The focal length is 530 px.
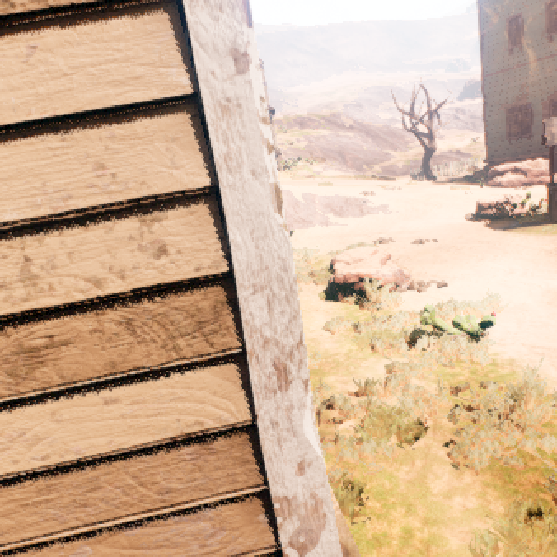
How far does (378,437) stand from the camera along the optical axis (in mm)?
4173

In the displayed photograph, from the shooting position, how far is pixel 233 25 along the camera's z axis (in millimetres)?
1265

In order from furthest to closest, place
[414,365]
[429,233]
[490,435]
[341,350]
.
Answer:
[429,233] > [341,350] > [414,365] > [490,435]

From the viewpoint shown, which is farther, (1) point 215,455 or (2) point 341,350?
(2) point 341,350

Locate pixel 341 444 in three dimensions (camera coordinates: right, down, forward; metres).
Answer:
(0.52, 1.38, 4.24)

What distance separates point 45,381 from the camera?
134cm

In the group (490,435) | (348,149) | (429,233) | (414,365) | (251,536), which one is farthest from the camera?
(348,149)

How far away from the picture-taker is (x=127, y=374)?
1.37 meters

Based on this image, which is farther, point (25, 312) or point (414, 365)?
point (414, 365)

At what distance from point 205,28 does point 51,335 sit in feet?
2.69

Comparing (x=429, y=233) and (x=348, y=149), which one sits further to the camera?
(x=348, y=149)

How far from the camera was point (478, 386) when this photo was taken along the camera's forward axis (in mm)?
4962

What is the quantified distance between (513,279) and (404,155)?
137 feet

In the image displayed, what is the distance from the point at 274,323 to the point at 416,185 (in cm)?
2482

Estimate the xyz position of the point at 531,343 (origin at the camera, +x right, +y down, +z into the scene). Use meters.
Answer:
(2.84, 0.76, 5.89)

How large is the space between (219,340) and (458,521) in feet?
8.58

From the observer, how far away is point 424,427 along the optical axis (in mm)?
4250

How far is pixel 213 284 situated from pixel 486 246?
11.2 m

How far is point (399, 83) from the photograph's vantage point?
8130cm

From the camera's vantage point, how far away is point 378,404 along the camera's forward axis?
4838 millimetres

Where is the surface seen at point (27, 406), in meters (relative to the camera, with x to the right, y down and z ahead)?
(-0.66, 0.34, 1.36)

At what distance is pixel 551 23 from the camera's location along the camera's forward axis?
958 inches

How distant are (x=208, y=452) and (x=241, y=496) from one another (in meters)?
0.18
